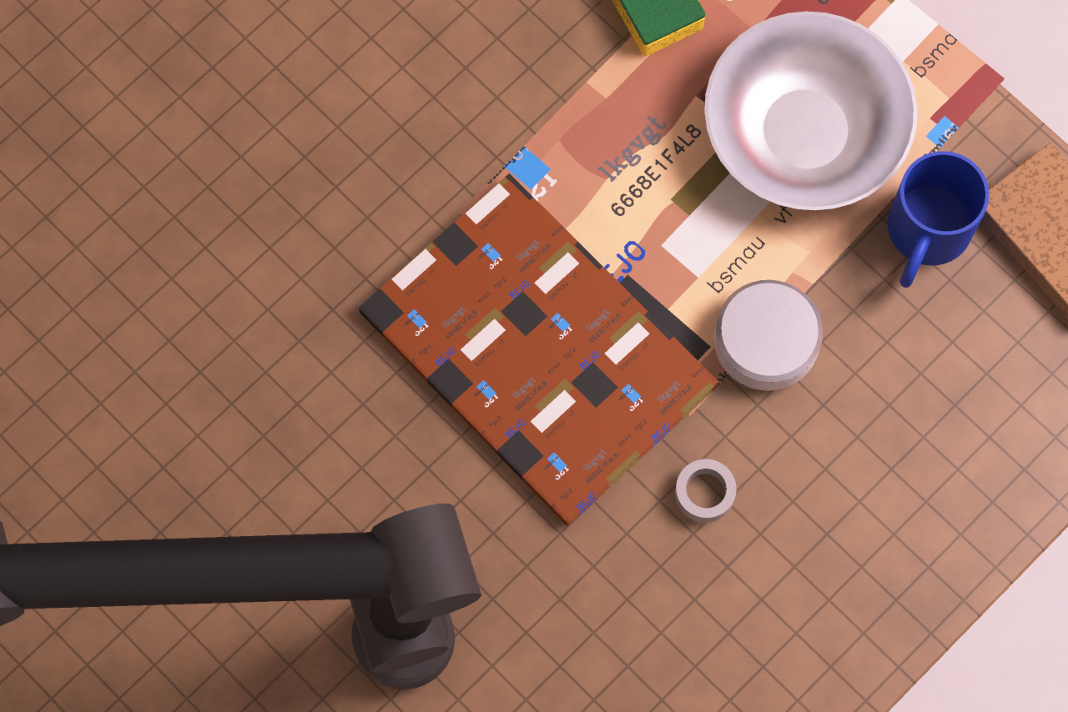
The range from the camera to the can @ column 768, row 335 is 2.0 m.
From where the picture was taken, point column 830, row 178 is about 2.1 m away.
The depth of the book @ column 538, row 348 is 2.0 m.
